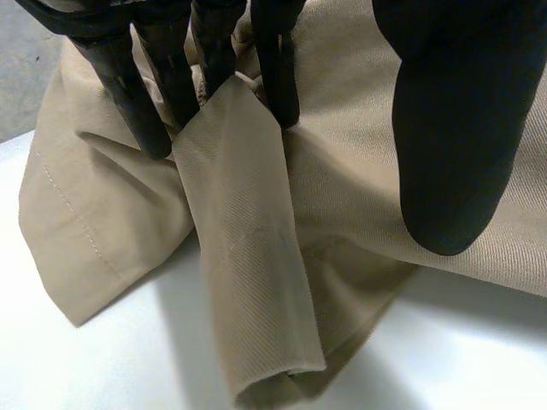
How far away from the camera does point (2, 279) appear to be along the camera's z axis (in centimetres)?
25.5

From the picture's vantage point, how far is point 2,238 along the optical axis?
0.283m

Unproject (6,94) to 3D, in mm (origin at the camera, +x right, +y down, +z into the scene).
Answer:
(-457, -194, 568)

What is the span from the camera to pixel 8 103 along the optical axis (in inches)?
22.59

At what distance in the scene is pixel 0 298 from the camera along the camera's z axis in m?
0.244

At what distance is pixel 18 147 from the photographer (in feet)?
1.719

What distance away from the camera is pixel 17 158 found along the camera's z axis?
456mm

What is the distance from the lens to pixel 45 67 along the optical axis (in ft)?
1.891

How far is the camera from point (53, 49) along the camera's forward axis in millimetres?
571

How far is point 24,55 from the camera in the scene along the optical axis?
21.94 inches
